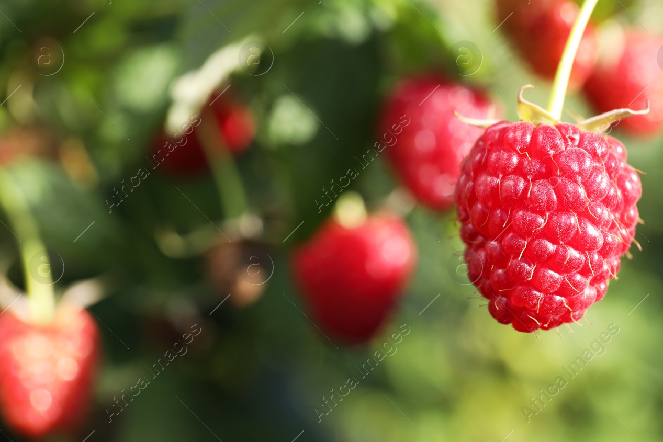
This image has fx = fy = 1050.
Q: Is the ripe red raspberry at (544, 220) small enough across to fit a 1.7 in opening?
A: yes
